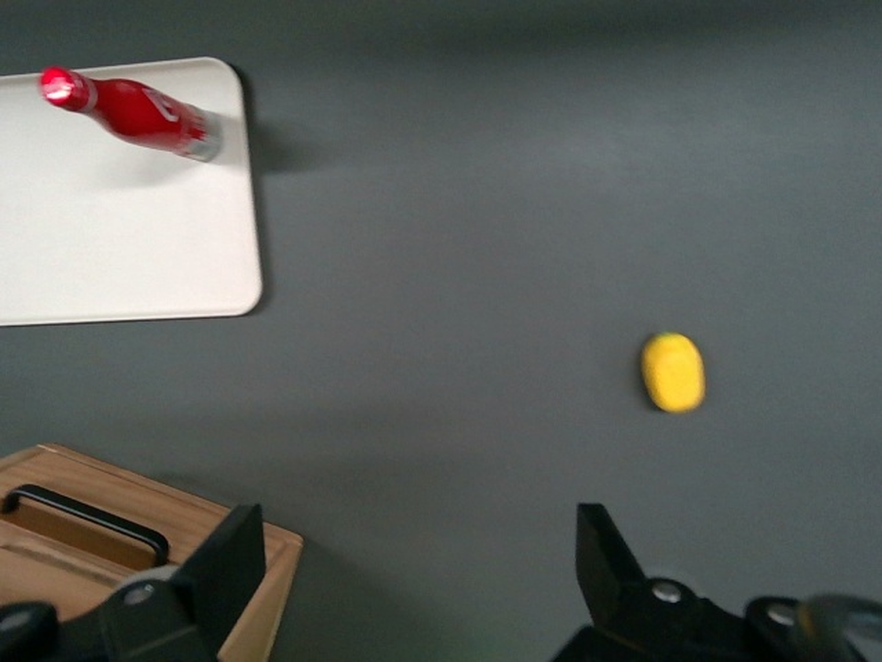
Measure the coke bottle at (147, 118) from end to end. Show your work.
True span: about 17.7 cm
Edges: (42, 73), (218, 149)
Span in the image = sqrt((218 - 42)^2 + (149 - 73)^2) = 192 px
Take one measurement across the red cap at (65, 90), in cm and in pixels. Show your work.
True span: about 2.7 cm
Edges: (60, 107), (71, 72)
Span in the image = sqrt((71 - 60)^2 + (107 - 72)^2) = 37 px
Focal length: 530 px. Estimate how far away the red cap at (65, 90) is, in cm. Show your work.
Distance from the camera = focal length * true span / span in the image = 530 * 2.7 / 37 = 38.7 cm
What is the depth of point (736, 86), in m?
0.511
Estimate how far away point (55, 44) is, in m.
0.557
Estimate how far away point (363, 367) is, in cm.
58.4
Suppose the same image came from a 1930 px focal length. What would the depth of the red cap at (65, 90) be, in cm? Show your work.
Distance from the camera = focal length * true span / span in the image = 1930 * 2.7 / 37 = 140.8 cm
